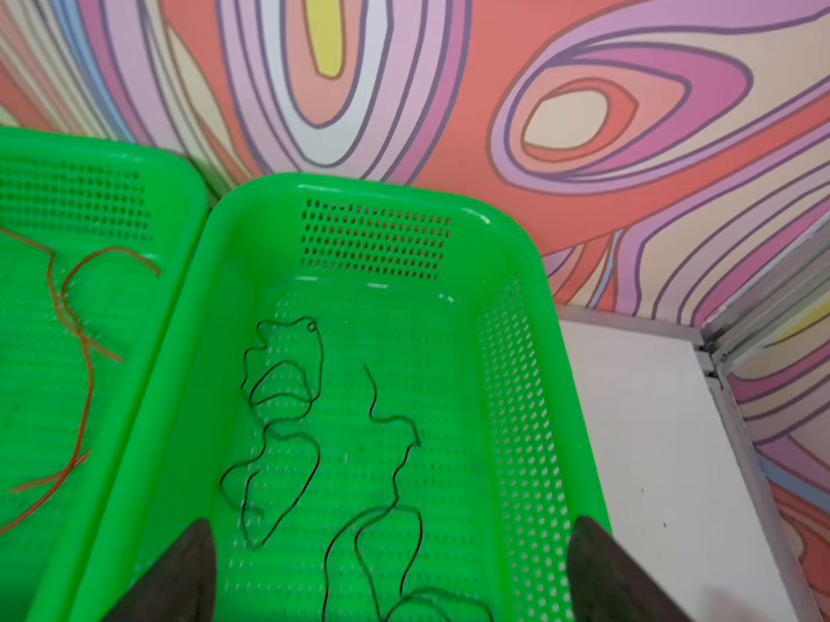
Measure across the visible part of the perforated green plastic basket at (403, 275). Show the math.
Real size ≈ 26.5 cm
Edge pixels: (137, 420), (595, 471)
Apparent size = √((595 - 137)² + (471 - 420)²) = 461 px
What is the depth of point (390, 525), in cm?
32.8
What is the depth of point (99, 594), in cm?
20.9
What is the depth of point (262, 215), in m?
0.39
